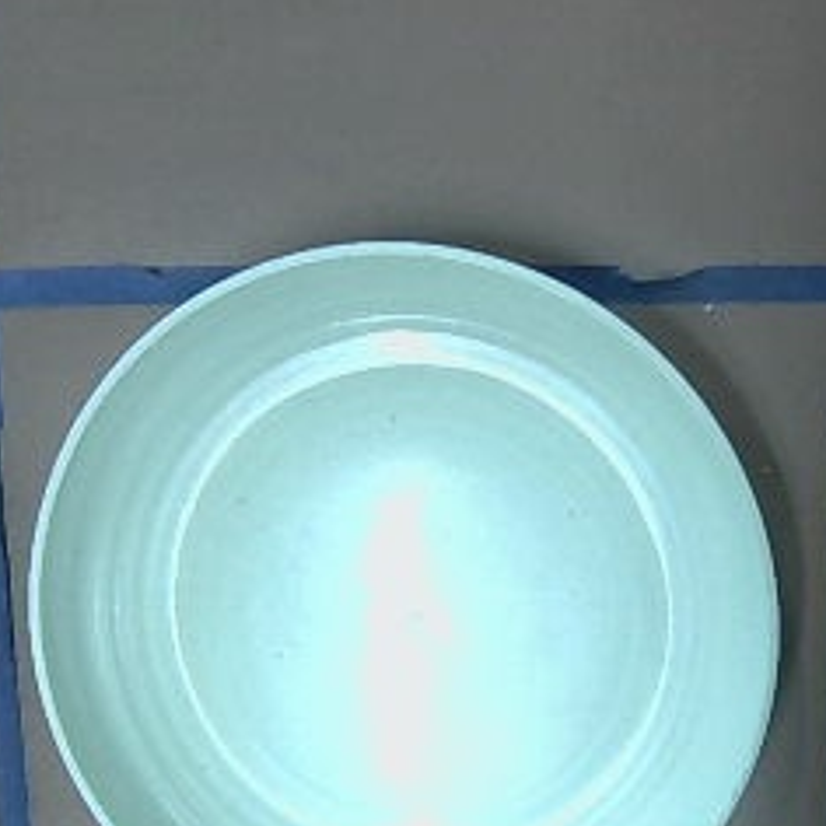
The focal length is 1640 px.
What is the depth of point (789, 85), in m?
0.41
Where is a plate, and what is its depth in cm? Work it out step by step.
Location: (404, 572)
Edge pixels: (29, 616), (775, 616)
Apparent span = 775 - 29 = 746 px
Real span: about 19.5 cm
Distance from the camera = focal length * real span / apparent span = 1640 * 19.5 / 746 = 42.9 cm
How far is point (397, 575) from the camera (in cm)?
43.9
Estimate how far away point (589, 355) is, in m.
0.42
